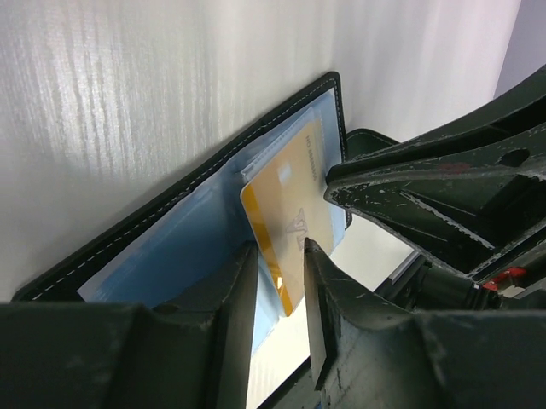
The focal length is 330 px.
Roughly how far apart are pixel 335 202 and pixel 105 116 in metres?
0.112

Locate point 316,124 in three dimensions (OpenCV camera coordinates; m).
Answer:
(0.018, -0.037, 0.155)

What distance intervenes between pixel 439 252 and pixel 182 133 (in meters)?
0.132

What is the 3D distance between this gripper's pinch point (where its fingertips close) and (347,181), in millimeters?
46

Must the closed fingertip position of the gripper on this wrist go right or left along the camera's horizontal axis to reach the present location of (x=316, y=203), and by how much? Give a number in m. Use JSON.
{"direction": "right", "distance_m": 0.019}

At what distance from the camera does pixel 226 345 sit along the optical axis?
6.9cm

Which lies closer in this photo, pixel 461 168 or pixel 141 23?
pixel 141 23

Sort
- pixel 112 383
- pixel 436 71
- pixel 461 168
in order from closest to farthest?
pixel 112 383, pixel 461 168, pixel 436 71

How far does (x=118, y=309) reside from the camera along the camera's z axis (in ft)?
0.112

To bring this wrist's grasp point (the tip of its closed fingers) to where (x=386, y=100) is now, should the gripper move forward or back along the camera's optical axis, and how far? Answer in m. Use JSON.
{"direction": "forward", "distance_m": 0.076}

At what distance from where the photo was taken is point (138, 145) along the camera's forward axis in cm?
10.1

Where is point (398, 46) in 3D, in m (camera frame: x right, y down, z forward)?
(0.080, -0.104, 0.217)

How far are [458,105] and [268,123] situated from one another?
1.085 feet

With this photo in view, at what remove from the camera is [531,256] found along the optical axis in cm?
14.0

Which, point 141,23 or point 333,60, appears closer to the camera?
point 141,23

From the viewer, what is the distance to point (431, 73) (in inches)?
11.01

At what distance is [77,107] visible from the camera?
3.36 inches

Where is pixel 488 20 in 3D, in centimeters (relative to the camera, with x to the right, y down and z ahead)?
(24.0, -21.1, 37.5)

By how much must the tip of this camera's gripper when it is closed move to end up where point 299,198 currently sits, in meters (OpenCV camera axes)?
(0.010, -0.022, 0.010)

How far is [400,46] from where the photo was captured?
0.720ft

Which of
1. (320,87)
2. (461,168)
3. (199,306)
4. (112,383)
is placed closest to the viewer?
(112,383)

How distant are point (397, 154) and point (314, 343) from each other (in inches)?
3.91

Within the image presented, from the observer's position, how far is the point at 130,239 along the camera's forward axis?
10.4cm

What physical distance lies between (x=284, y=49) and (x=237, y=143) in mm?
45

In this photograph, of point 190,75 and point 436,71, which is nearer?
point 190,75

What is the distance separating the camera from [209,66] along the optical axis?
112mm

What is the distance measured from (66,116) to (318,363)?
92mm
